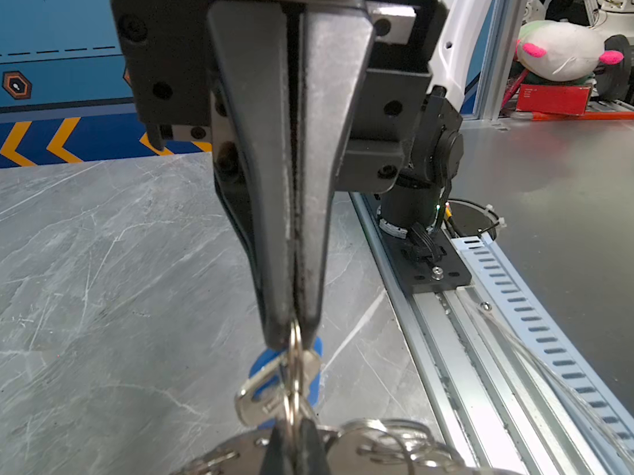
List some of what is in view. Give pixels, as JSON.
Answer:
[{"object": "key", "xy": [256, 398]}]

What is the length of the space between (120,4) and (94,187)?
521 millimetres

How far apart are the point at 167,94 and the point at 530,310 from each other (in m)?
0.358

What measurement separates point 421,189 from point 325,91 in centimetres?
30.7

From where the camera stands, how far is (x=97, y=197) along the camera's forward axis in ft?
1.718

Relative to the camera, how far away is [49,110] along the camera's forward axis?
0.625 meters

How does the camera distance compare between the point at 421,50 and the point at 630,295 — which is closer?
the point at 421,50

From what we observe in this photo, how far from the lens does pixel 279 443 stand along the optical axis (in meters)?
0.084

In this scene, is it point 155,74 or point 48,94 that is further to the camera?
point 48,94

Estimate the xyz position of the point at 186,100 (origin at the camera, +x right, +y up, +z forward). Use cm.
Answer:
(-4.6, 4.5, 13.0)

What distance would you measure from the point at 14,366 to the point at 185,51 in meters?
0.332

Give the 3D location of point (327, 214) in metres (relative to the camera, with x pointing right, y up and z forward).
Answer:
(0.002, 0.005, 0.088)

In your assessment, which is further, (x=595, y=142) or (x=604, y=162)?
(x=595, y=142)

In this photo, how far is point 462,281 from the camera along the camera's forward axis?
388mm

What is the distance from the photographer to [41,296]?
0.376 meters

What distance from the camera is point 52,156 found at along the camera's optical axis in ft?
2.189

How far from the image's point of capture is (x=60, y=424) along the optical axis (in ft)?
0.914

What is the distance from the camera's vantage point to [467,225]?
18.27 inches
